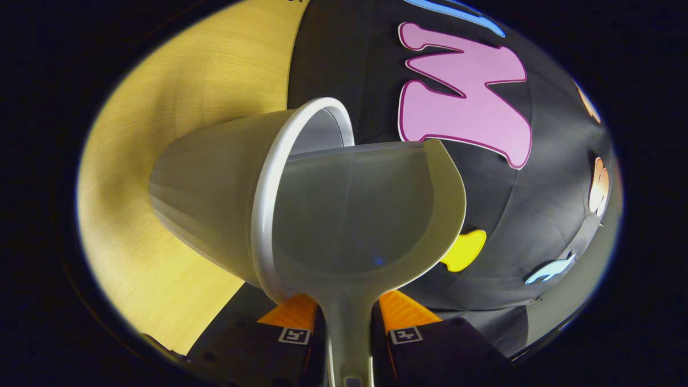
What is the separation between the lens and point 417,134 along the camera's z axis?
11.43 inches

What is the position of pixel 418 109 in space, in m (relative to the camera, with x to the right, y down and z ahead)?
(0.131, -0.172, 0.275)

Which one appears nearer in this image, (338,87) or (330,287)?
(330,287)

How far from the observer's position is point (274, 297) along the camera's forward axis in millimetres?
96

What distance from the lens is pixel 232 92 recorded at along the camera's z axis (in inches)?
10.69

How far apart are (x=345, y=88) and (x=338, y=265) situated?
0.359m

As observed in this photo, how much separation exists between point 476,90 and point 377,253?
0.359m

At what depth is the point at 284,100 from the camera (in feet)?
1.392

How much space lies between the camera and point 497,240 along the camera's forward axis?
0.294 meters

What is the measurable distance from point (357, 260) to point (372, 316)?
0.206 feet

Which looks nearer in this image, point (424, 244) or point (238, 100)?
point (424, 244)

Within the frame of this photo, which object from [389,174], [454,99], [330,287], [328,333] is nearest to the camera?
[328,333]

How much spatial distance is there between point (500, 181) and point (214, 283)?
2.051ft

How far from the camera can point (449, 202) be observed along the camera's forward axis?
132 mm

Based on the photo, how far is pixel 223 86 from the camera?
24.1 centimetres

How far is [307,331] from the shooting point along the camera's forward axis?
60 millimetres

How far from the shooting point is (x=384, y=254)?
0.143 metres

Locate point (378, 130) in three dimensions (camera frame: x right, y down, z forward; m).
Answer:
(0.064, -0.135, 0.319)

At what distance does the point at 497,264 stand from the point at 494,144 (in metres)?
0.338

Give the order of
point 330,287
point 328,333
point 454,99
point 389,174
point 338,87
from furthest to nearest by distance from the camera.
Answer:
point 338,87 → point 454,99 → point 389,174 → point 330,287 → point 328,333

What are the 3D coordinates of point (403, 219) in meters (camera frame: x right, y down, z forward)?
(0.050, 0.024, 0.147)

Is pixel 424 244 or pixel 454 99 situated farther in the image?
pixel 454 99

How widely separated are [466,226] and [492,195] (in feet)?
0.294
